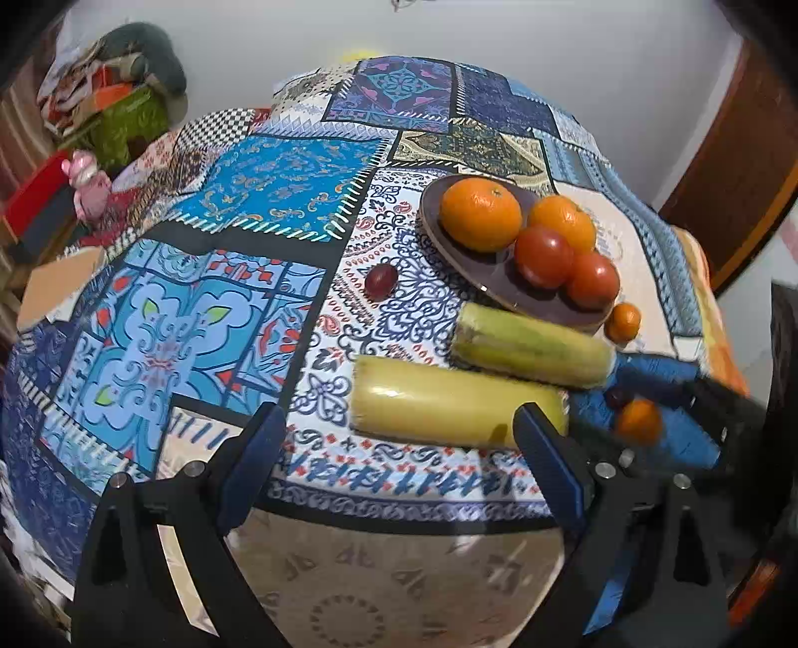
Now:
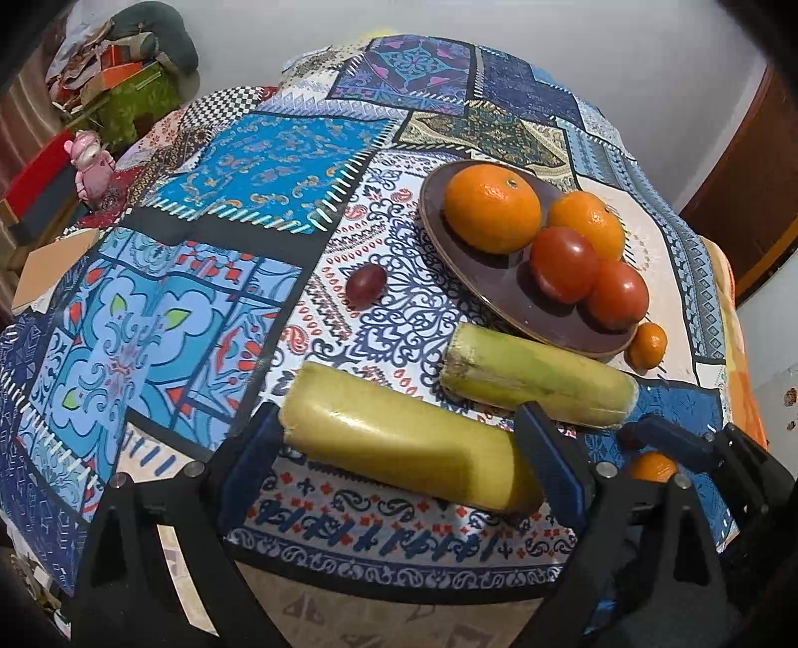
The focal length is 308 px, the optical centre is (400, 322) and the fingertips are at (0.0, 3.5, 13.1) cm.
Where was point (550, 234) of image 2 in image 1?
[530, 233]
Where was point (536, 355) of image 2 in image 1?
[528, 326]
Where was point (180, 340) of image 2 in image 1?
[224, 332]
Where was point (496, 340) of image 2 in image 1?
[494, 315]
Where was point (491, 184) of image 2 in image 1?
[479, 194]
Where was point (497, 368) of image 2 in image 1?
[497, 335]
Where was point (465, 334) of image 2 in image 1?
[469, 309]
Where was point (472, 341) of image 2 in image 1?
[475, 314]
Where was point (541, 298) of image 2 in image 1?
[527, 286]
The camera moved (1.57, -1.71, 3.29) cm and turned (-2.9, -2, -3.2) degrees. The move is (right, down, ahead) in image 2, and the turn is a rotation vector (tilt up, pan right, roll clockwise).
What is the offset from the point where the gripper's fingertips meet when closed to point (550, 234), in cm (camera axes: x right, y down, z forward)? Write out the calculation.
In image 1: (530, 233)
Lens distortion: significant, but it mostly cancels in the depth
Without the rotation = (530, 233) rotated by (2.9, 2, 3.2) degrees = (550, 222)
Shift in y = 222 - 234 = -12 px
Pixels from centre = 222 - 322 = -100 px
Depth = (focal length * move down - pixels from centre * move ahead) / shift = (308 * (-1.71) - (-100) * 3.29) / (-12) = (-526.68 - (-329)) / (-12) = -197.68 / (-12) = 16.5 cm
Right of the camera ≈ 9.1 cm
Down from the camera ≈ -5.3 cm
Offset = (right, down, depth) - fingertips = (9.1, -5.3, 16.5) - (0.0, 3.5, 13.1) = (9.1, -8.8, 3.4) cm
If I closed now, would that point be between the fingertips? no
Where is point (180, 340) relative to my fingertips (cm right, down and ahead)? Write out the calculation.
In image 1: (224, 332)
Lens distortion: too large to triangulate
Depth by eye ≈ 12.8 cm
Right of the camera ≈ -11.2 cm
Down from the camera ≈ 0.9 cm
Offset = (right, down, depth) - fingertips = (-11.2, 0.9, 12.8) - (0.0, 3.5, 13.1) = (-11.2, -2.6, -0.3) cm
If I closed now, would that point be between the fingertips? no
